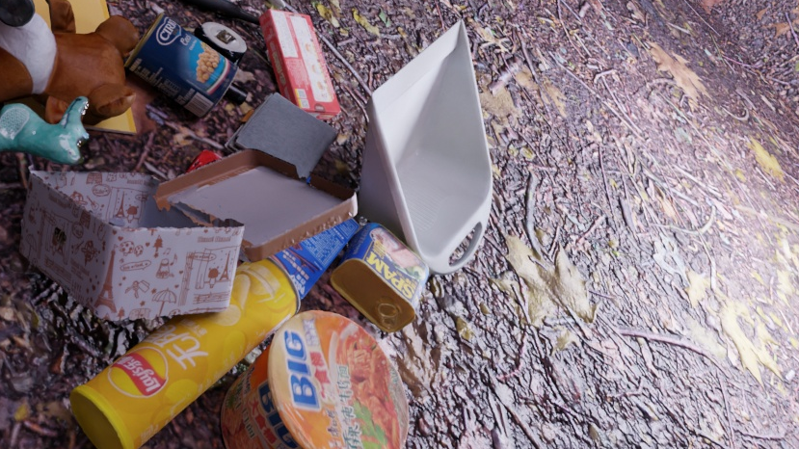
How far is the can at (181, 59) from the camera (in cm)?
101.1
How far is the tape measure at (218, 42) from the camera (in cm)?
109.5
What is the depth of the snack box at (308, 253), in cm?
99.3
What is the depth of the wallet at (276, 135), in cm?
106.2
